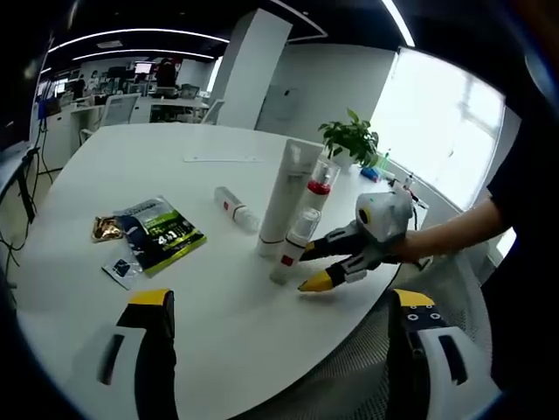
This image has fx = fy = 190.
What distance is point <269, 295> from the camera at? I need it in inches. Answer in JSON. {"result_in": 9.4}
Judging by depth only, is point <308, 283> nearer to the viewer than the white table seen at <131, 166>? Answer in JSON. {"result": true}
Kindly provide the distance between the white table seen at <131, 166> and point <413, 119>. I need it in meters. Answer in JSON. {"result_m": 2.751}
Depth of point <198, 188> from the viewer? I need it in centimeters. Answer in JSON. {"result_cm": 39.7}
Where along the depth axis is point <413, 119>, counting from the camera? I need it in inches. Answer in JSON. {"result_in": 69.1}
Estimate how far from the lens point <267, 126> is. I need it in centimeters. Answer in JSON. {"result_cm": 364.9}
